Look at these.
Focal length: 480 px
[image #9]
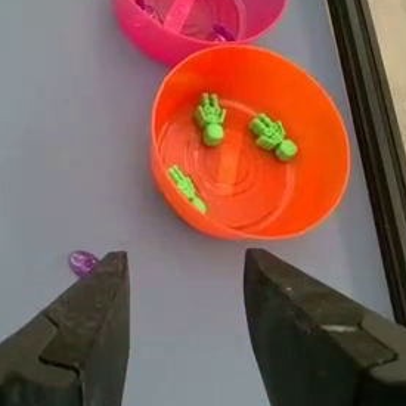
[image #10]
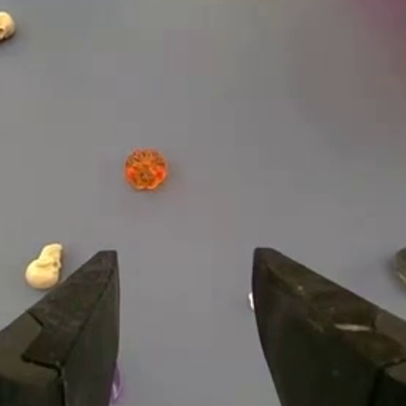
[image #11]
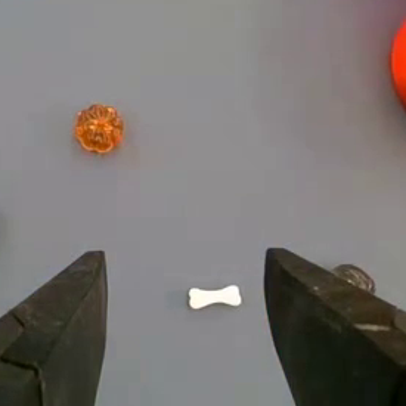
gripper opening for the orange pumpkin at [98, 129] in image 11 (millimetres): 23
